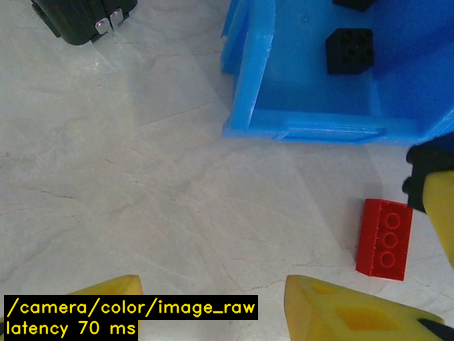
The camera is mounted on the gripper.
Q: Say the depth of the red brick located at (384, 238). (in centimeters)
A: Its depth is about 24.0 centimetres.
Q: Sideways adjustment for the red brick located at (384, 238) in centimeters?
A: Looks like 14.3 centimetres to the right.
